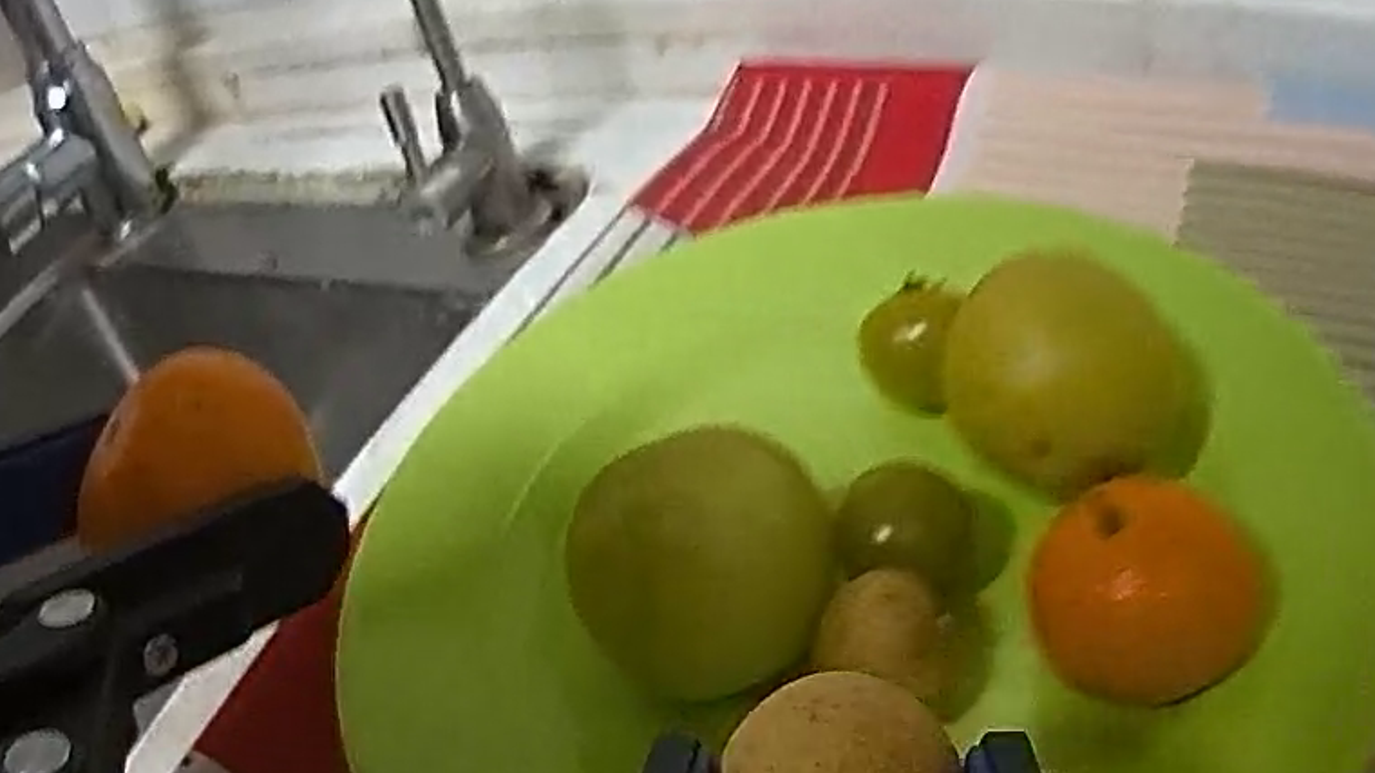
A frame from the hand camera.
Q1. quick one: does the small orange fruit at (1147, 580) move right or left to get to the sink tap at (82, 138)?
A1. left

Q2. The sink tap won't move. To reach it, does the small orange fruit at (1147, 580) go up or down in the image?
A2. up

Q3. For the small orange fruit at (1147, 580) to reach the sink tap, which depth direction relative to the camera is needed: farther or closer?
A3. farther

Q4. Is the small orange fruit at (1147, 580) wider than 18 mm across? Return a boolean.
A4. true

